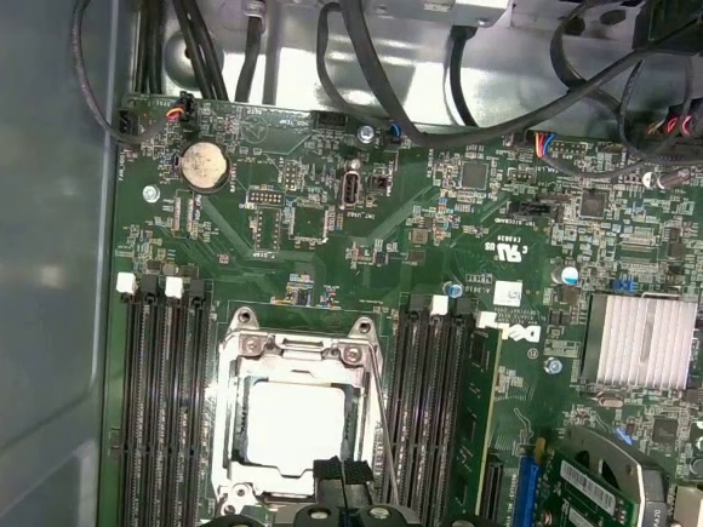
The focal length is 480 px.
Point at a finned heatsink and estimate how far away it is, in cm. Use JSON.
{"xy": [639, 336], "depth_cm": 22.1}
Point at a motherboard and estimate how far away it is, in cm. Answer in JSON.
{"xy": [341, 290], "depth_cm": 22.6}
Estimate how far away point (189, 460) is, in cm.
22.8
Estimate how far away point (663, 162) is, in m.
0.224
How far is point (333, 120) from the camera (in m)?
0.215
